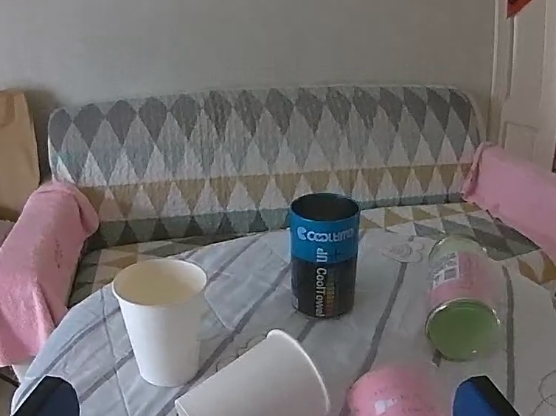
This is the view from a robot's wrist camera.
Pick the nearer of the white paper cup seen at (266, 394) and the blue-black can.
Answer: white paper cup
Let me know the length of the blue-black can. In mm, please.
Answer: 122
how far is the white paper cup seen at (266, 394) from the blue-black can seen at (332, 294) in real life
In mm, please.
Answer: 166
